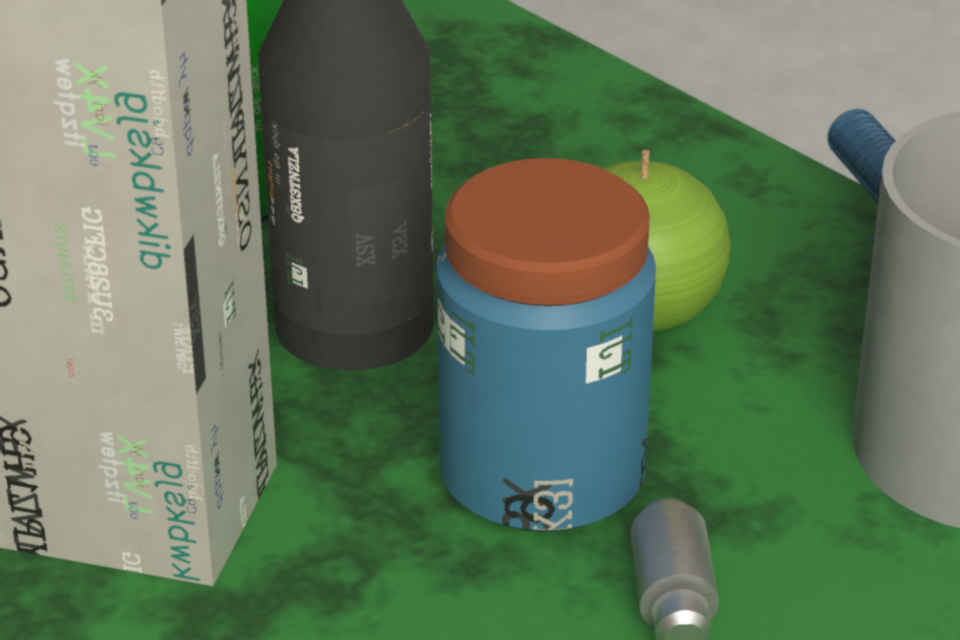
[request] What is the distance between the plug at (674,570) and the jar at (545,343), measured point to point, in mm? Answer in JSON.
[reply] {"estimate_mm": 75}
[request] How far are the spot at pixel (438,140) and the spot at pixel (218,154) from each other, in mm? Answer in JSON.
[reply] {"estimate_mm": 268}
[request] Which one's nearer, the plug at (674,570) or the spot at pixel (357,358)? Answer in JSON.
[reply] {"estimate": "plug at (674,570)"}
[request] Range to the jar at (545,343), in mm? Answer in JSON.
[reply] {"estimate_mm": 680}
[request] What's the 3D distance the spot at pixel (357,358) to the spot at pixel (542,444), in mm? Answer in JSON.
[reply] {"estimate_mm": 112}
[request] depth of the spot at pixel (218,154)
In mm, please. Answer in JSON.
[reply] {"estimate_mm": 655}
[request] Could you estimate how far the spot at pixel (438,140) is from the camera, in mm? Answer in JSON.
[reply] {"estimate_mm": 916}
